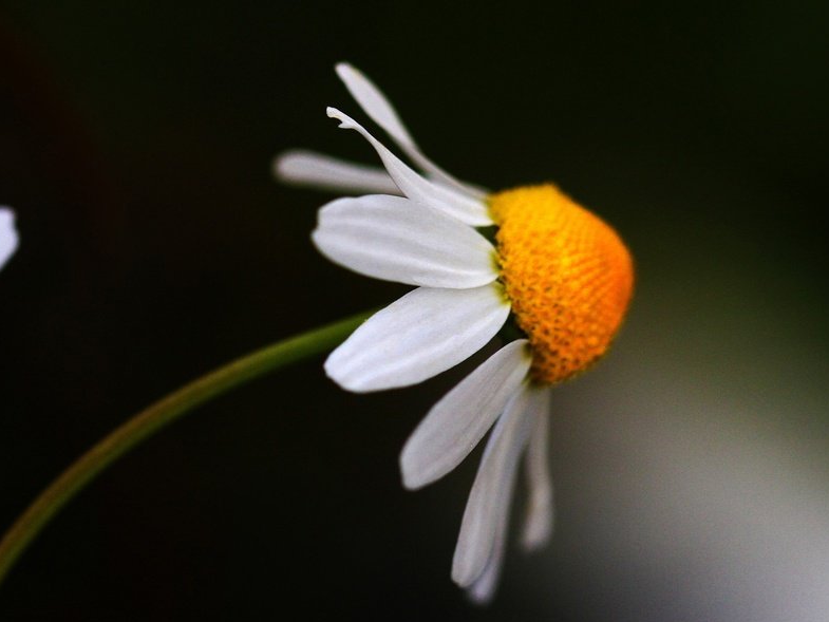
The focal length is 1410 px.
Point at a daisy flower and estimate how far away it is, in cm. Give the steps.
Location: (462, 312)
Edges: (343, 63), (543, 543)
Apparent span = sqrt((543 - 343)^2 + (543 - 63)^2) = 520 px
Actual span ≈ 1.9 cm
Depth = focal length * actual span / apparent span = 1410 * 1.9 / 520 = 5.2 cm
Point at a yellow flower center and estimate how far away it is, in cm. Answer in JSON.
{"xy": [560, 278], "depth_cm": 5.1}
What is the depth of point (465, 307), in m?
0.050
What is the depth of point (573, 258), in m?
0.051
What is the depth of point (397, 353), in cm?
4.7
